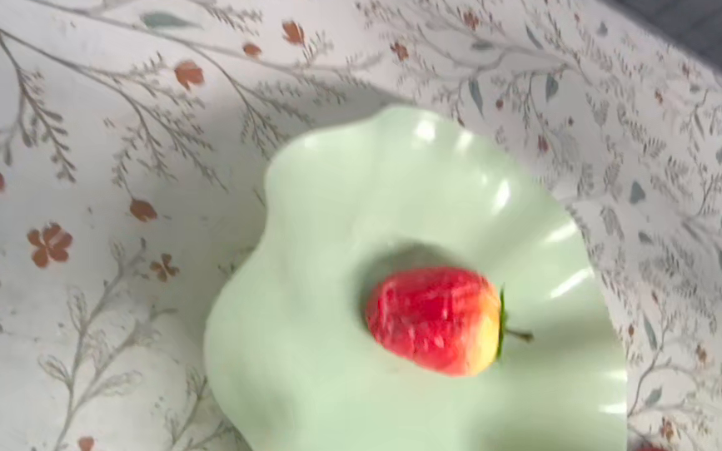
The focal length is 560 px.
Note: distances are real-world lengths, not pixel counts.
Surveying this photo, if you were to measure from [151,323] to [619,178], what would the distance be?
398 millimetres

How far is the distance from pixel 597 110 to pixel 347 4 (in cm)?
25.8

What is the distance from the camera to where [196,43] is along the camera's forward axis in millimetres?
293

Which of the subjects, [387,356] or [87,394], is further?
[387,356]

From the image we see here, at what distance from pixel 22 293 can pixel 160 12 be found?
0.480 feet

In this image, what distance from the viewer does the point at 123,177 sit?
252 millimetres

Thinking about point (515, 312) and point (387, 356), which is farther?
point (515, 312)

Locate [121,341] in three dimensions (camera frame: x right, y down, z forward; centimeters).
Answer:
(-9.7, 4.4, 23.3)

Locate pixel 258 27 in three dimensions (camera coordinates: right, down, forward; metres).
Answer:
(-0.058, -0.106, 0.318)

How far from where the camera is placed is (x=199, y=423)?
23.9 centimetres

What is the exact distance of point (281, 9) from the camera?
0.330 meters

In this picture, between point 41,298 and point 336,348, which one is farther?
point 336,348

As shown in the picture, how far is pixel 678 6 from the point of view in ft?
2.087

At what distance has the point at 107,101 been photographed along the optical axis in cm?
25.8

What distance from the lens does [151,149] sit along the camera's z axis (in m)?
0.263

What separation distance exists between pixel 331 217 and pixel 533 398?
0.149 metres

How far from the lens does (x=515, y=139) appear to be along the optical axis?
417mm

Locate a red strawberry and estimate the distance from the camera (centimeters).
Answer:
[432,319], 27.4 centimeters
